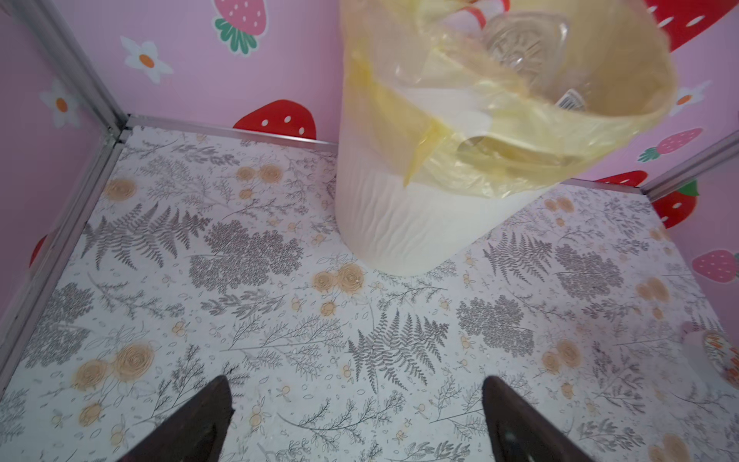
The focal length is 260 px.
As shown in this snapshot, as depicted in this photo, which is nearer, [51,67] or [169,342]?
[169,342]

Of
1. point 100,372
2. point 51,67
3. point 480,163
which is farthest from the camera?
point 51,67

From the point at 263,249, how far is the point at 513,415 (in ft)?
1.211

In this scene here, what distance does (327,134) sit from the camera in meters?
0.513

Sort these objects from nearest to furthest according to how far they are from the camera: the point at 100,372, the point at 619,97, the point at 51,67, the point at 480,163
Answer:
the point at 480,163 → the point at 619,97 → the point at 100,372 → the point at 51,67

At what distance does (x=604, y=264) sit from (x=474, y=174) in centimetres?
52.8

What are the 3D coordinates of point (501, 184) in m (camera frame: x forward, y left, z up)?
(0.179, -0.099, 0.037)

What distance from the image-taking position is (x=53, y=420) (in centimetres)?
27.0

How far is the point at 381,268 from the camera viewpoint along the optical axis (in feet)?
1.304

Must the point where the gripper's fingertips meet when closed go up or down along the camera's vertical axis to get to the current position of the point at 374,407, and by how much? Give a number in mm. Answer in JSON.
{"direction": "down", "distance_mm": 145}

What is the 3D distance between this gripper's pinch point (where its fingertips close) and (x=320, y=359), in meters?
0.269

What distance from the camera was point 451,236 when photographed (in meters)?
0.280

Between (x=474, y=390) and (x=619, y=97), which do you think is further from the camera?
(x=474, y=390)

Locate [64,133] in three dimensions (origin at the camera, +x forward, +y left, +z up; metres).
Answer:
(0.382, 0.436, 0.154)

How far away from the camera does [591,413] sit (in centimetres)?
37.9

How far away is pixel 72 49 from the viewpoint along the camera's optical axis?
366 millimetres

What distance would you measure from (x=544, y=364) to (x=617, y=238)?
35.2 cm

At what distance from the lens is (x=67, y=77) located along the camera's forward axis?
380 millimetres

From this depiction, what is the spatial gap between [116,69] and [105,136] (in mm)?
102

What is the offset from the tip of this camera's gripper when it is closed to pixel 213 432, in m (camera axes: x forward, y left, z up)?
(-0.013, 0.045, -0.004)

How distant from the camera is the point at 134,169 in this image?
1.330 feet

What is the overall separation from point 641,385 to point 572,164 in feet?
1.579

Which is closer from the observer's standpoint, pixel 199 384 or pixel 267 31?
pixel 199 384

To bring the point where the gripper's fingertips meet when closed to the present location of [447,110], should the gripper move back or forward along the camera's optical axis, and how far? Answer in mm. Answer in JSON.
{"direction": "forward", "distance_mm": 64}

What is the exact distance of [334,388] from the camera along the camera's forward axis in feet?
1.086

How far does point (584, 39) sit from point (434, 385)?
40.4 centimetres

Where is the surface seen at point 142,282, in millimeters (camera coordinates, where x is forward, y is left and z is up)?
(341, 284, -48)
